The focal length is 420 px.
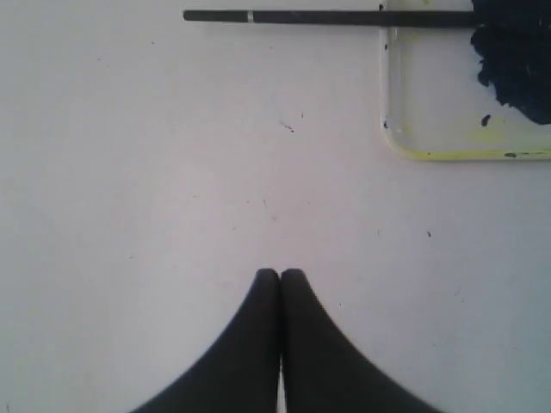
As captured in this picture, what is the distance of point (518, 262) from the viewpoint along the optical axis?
0.346 m

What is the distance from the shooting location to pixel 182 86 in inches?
15.30

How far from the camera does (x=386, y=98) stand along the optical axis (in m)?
0.366

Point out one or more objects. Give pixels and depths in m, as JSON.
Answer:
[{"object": "brush", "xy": [318, 16], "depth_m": 0.359}, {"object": "tray", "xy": [431, 154], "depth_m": 0.357}]

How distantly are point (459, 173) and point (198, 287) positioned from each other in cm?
24.5

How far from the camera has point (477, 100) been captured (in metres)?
0.360

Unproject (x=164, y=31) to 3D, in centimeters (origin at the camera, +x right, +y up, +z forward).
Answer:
(-10.1, 14.4, 39.3)

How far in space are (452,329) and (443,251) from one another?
0.063 m

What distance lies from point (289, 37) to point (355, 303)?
0.784ft

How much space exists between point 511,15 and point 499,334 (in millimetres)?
260

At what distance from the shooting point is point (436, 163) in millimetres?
360

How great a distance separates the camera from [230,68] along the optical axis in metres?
0.384

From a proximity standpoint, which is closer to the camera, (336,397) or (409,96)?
(336,397)

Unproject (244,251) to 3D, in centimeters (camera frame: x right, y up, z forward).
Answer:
(-2.6, -5.7, 37.3)

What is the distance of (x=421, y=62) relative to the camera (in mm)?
366

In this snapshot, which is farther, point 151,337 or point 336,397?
point 151,337

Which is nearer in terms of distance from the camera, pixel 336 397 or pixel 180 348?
pixel 336 397

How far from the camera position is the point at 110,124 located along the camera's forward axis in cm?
39.5
